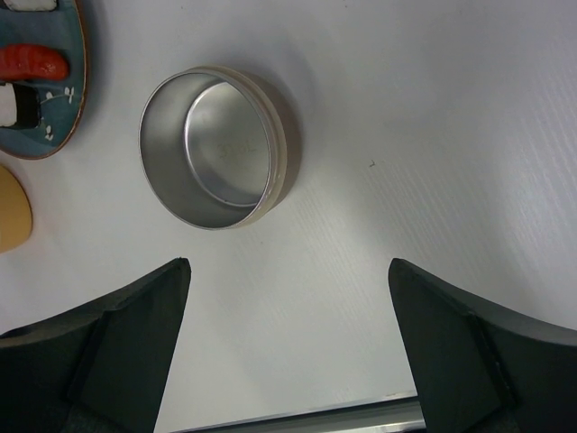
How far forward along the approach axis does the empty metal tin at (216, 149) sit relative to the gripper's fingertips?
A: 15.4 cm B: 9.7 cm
A

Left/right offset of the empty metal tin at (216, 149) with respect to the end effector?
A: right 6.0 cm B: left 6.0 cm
B

